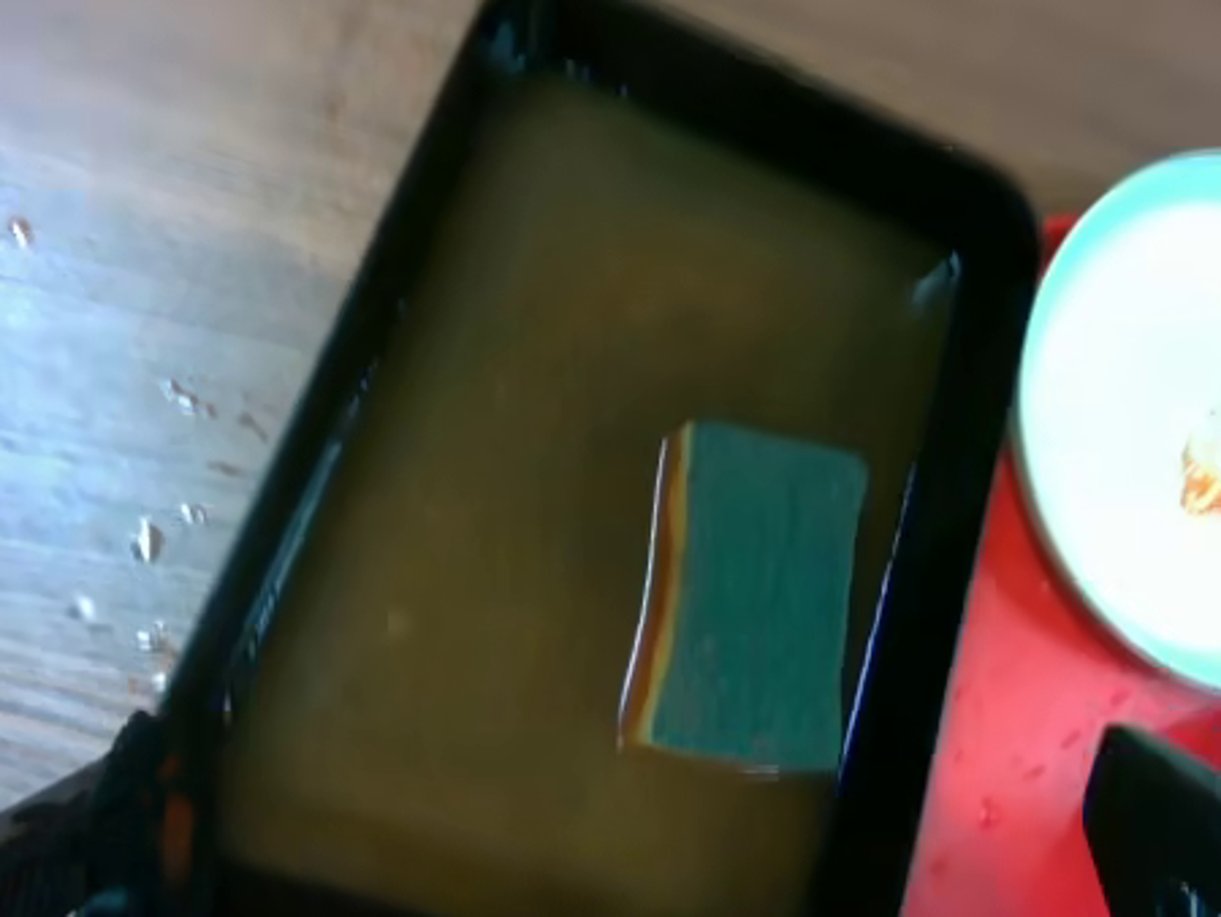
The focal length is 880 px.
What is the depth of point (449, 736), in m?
0.242
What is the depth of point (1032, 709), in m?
0.289
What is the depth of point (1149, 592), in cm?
30.0
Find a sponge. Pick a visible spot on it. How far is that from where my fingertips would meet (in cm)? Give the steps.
Where the fingertips would meet: pixel (642, 774), depth ≈ 9.5 cm
Sponge: pixel (761, 492), depth ≈ 25.6 cm
Forward = object depth - fingertip depth = 25.6 - 9.5 = 16.1 cm
Right of the fingertips ≈ 3.3 cm
Down from the fingertips ≈ -2.5 cm
Straight-line distance = √(forward² + right² + down²) = √(16.1² + 3.3² + (-2.5)²) = 16.6 cm
